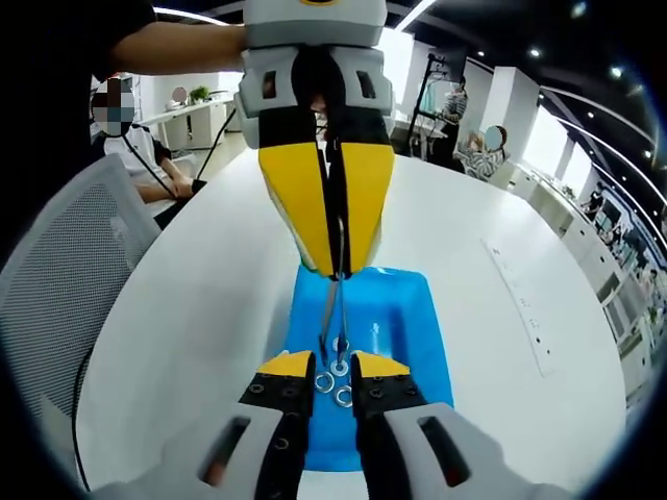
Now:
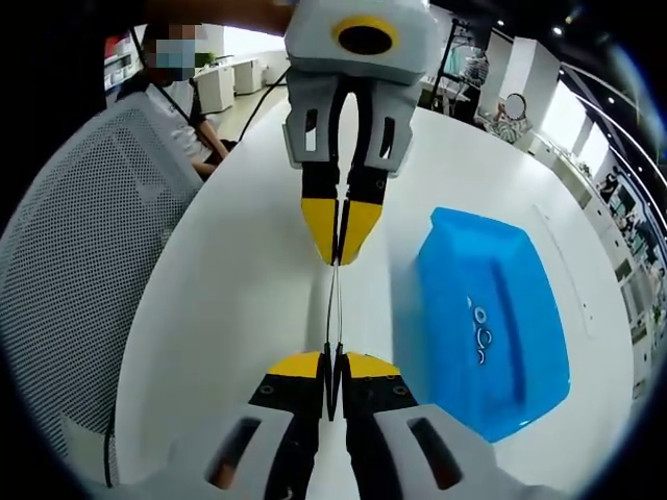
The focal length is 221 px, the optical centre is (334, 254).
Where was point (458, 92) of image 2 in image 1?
[435, 128]
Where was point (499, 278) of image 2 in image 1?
[397, 322]
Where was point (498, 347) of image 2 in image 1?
hidden
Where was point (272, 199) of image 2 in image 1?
[204, 250]
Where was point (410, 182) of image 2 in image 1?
hidden
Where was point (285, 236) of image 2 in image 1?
[204, 281]
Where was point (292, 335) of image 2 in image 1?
[193, 353]
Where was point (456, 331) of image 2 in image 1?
hidden
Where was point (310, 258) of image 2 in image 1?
[217, 299]
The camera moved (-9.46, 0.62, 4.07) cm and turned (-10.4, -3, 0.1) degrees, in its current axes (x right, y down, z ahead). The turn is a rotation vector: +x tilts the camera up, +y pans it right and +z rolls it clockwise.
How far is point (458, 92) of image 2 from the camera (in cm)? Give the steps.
In image 1: (435, 128)
Lens distortion: too large to triangulate
Depth ≈ 138.8 cm
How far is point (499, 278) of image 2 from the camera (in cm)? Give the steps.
In image 1: (397, 322)
Lens distortion: too large to triangulate
Depth ≈ 18.2 cm
